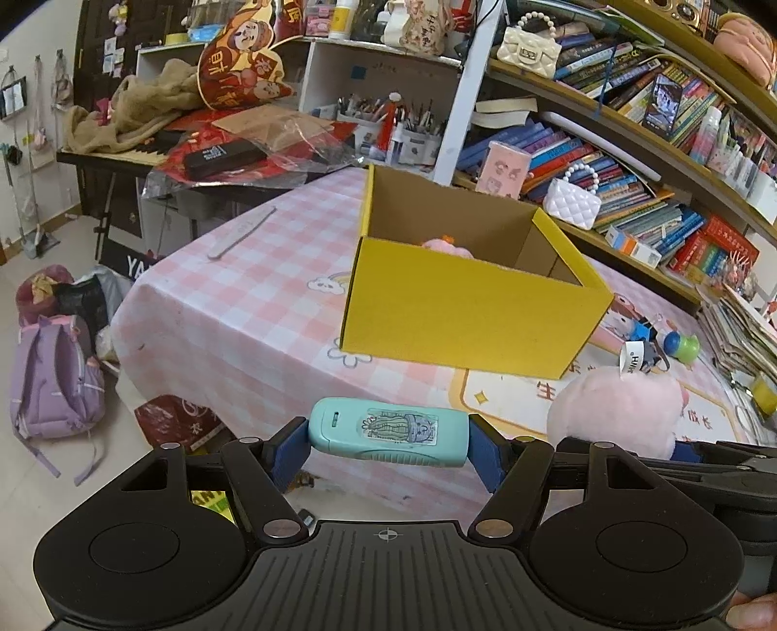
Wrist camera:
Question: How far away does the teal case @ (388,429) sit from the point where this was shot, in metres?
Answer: ~0.137 m.

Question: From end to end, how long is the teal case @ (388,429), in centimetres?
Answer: ~6.3 cm.

